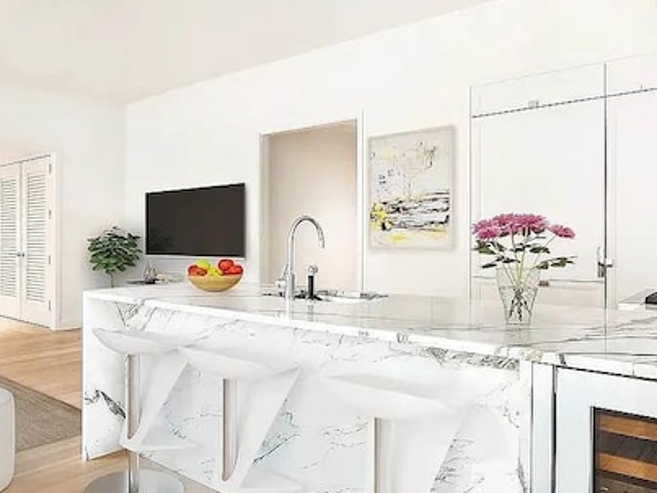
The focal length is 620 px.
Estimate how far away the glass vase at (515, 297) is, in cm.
191.8
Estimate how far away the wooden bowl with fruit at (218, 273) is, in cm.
278.7
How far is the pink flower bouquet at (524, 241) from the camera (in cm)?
192.1
